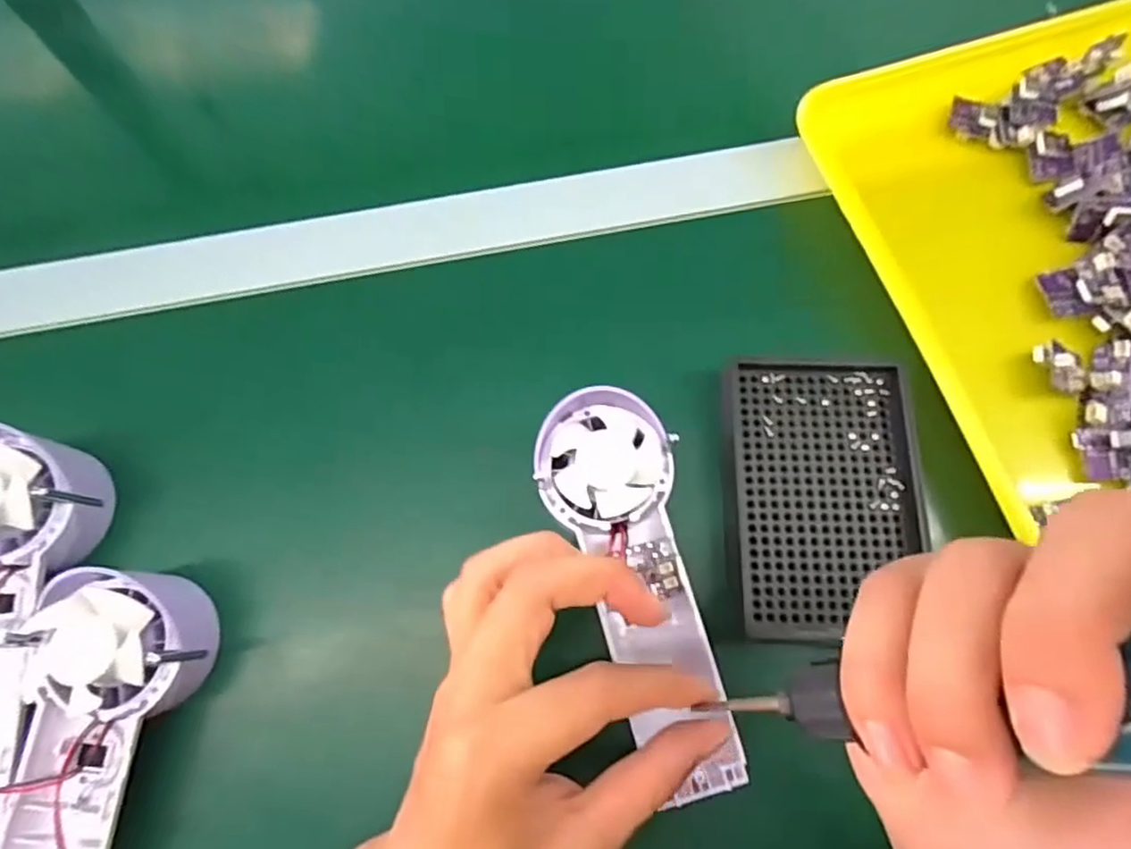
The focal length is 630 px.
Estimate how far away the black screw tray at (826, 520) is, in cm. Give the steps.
Endpoints: (822, 362), (822, 644)
Real size ≈ 13.7 cm
Size in pixels = 644 - 362 = 282 px
Depth = focal length * real size / size in pixels = 630 * 13.7 / 282 = 30.6 cm
